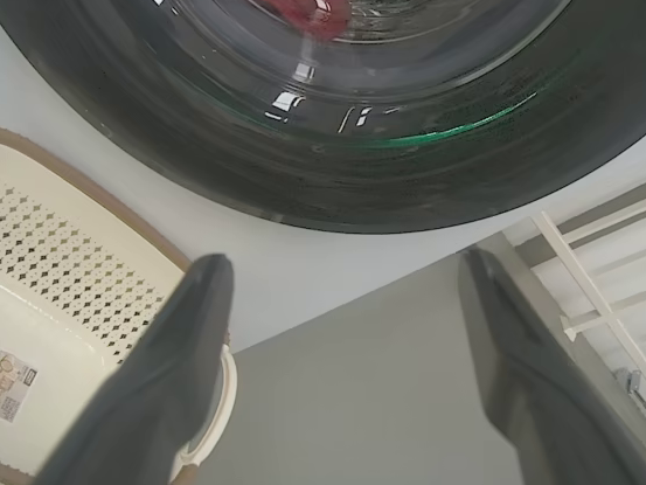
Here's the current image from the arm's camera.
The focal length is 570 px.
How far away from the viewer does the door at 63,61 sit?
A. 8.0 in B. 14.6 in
B

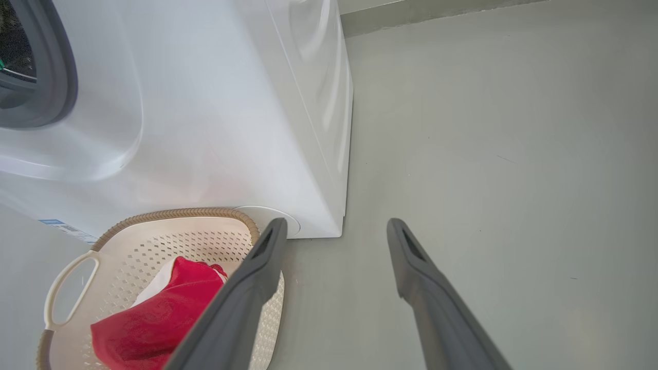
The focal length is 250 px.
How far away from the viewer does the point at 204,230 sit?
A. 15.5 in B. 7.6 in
A

